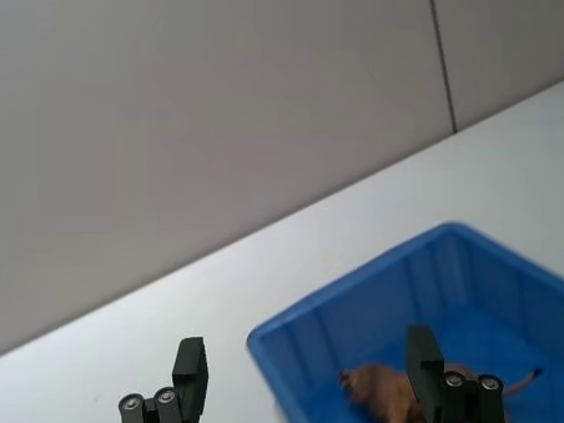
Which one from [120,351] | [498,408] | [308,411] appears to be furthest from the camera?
[120,351]

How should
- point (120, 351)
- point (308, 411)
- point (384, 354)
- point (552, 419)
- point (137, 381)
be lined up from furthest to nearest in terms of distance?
point (120, 351), point (137, 381), point (384, 354), point (308, 411), point (552, 419)

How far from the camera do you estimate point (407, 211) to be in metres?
0.51

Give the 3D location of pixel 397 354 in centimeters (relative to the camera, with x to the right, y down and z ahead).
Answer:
(8.1, 10.1, 35.2)

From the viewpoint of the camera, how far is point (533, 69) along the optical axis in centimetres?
65.9

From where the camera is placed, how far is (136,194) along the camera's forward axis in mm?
510

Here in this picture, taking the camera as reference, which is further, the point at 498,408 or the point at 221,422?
the point at 221,422

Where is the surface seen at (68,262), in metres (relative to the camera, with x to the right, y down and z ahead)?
(-0.220, 0.052, 0.506)

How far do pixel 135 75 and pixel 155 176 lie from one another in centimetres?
10.5

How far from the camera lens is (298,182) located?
57.9cm

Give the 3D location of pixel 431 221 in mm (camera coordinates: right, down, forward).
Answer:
(147, 9, 487)

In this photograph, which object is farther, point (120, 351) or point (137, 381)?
point (120, 351)

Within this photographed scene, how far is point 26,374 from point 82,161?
0.676 ft

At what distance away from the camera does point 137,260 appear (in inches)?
21.04

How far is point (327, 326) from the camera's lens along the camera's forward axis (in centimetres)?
33.1

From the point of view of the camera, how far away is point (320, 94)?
1.807ft

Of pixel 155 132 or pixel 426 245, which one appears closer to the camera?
pixel 426 245

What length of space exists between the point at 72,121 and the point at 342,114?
0.29 metres

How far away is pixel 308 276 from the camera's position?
1.538 feet

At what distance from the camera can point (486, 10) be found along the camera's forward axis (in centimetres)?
59.6

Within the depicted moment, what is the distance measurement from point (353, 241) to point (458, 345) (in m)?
0.17

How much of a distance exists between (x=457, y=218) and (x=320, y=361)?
0.734 ft

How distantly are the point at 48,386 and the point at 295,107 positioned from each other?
1.198 feet
